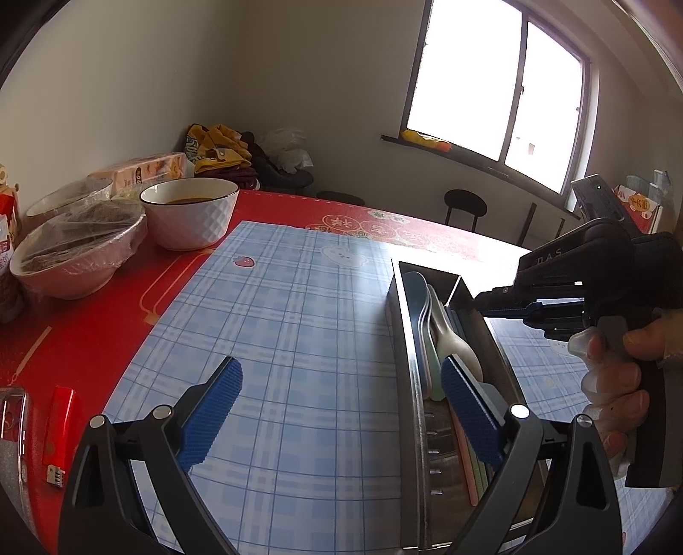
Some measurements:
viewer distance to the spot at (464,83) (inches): 41.0
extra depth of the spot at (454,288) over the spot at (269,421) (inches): 5.9
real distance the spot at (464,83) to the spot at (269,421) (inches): 66.8
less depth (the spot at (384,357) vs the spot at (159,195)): spot at (384,357)
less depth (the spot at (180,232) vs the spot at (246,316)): spot at (246,316)
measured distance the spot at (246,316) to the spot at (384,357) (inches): 5.1
